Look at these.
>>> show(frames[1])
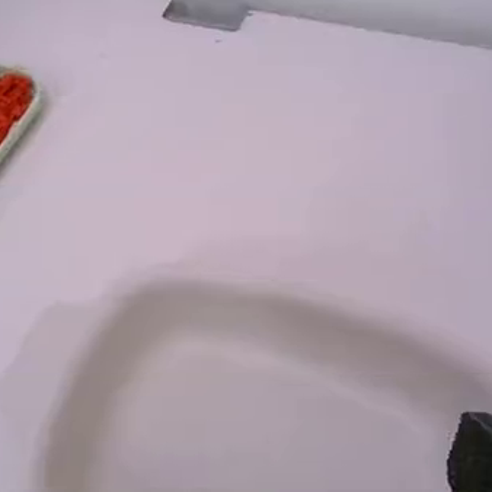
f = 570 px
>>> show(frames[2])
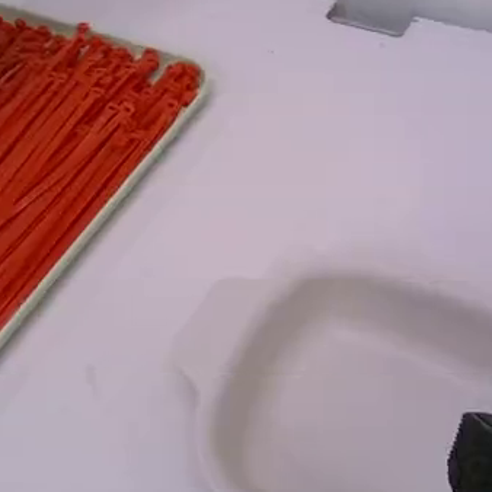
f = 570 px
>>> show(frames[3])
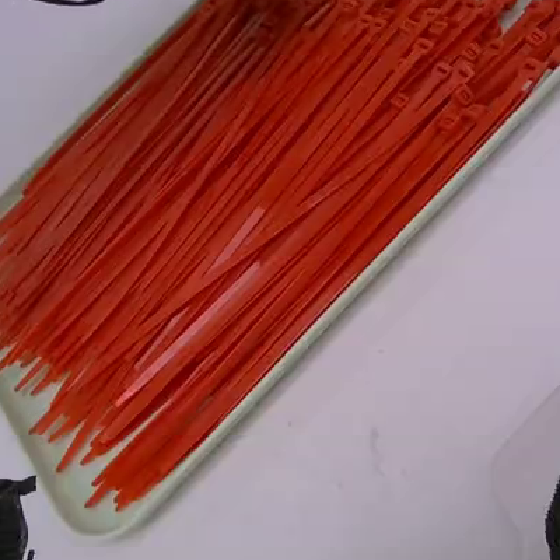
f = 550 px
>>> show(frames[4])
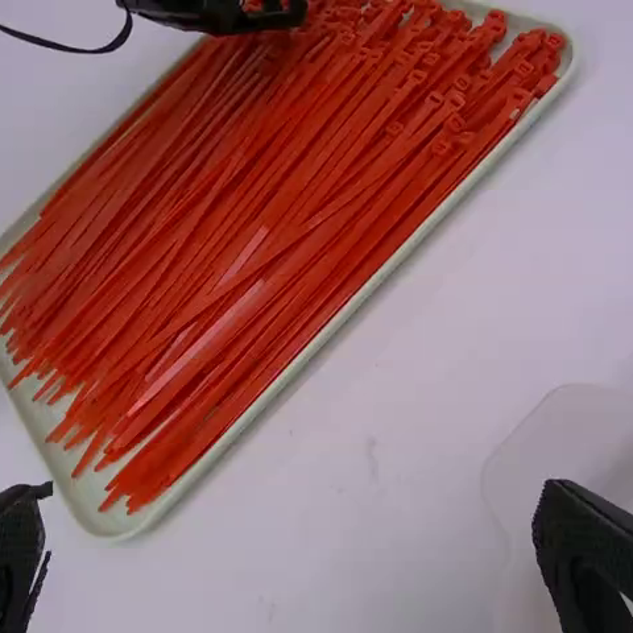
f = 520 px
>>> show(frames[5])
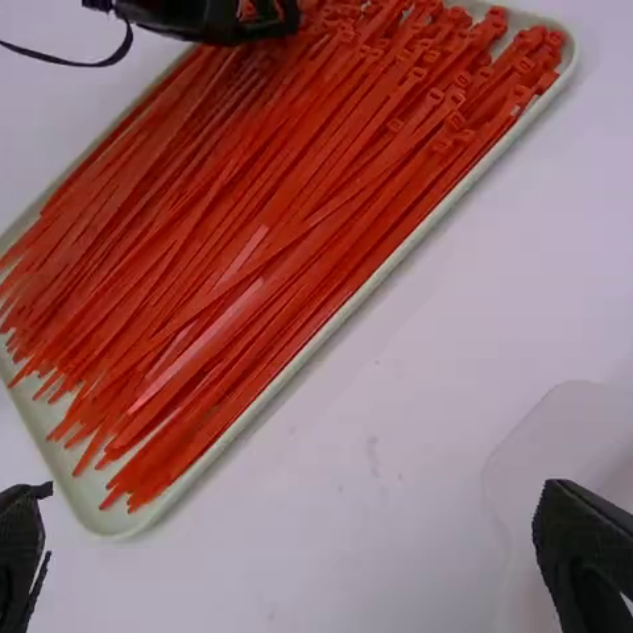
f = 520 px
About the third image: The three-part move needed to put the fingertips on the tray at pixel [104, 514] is 9.1 cm to the left, 13.6 cm down and 12.7 cm forward.
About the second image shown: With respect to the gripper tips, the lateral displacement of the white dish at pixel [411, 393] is 11.3 cm to the right.
